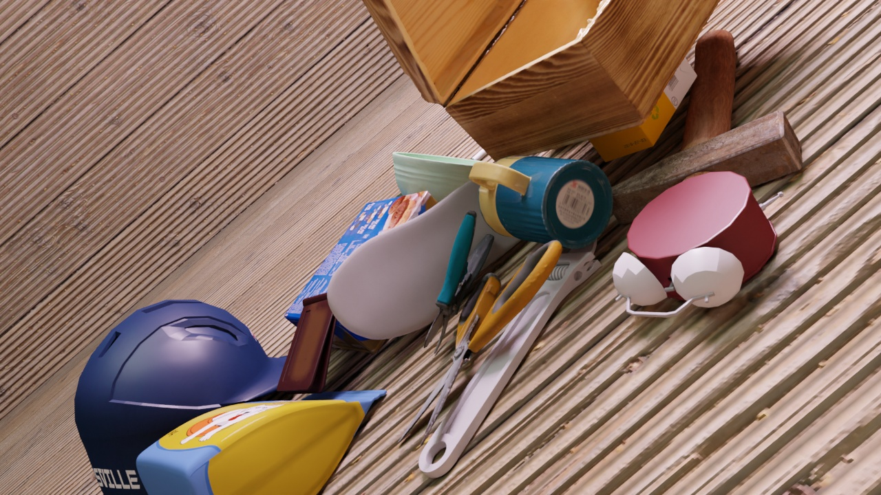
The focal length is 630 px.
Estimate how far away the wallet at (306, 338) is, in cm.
71.3
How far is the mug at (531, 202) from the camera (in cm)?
58.5
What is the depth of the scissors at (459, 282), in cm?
63.8
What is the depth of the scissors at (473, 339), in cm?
57.3
